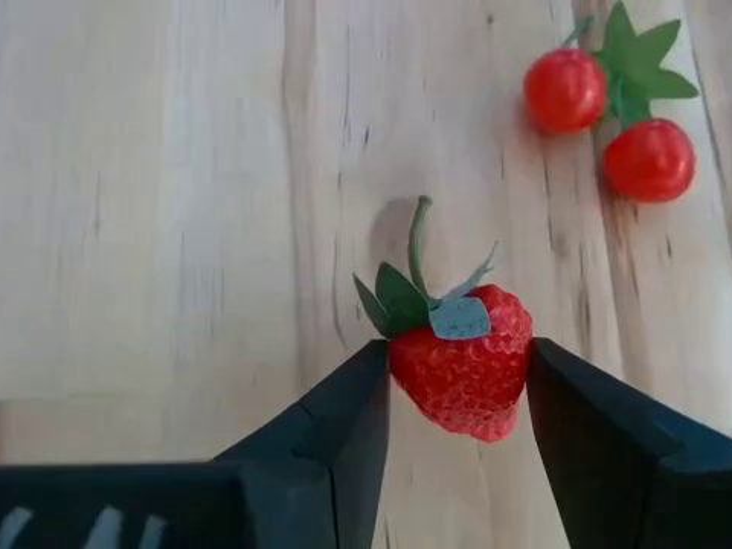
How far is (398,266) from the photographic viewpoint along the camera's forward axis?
14.2 cm

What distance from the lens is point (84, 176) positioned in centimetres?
14.2

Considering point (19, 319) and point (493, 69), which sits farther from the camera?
point (493, 69)

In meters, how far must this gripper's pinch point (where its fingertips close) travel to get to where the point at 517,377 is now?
0.01

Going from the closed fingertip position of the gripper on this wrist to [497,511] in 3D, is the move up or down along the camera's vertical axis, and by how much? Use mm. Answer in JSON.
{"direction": "down", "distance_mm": 45}

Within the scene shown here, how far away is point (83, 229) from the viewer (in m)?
0.14

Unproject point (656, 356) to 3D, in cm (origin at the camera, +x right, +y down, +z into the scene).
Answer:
(8.8, 2.5, 14.2)

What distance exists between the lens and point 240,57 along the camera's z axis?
15.3 cm

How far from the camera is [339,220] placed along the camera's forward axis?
0.14 metres

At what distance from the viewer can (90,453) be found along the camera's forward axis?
12.8cm

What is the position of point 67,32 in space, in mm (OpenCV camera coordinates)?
(-85, -70, 151)

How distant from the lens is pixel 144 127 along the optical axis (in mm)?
146

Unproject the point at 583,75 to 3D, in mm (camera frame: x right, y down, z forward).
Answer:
(63, -58, 138)

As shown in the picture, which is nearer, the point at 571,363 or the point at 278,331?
the point at 571,363

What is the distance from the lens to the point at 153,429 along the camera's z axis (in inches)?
5.12

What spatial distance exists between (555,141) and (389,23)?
0.07 m

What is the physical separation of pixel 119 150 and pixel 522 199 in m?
0.12

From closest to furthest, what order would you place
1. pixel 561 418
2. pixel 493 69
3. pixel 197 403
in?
pixel 561 418 < pixel 197 403 < pixel 493 69

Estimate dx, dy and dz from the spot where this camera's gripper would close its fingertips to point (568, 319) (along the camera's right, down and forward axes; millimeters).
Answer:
(39, -6, 36)

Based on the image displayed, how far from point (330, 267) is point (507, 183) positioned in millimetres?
60

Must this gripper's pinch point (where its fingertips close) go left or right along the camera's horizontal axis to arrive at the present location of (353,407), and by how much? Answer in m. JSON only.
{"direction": "left", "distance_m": 0.023}

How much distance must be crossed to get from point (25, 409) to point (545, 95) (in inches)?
6.31

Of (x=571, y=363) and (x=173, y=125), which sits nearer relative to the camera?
(x=571, y=363)

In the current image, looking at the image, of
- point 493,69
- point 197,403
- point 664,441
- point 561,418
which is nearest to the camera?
point 664,441

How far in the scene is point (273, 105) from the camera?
0.15 m

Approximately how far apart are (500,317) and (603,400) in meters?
0.03
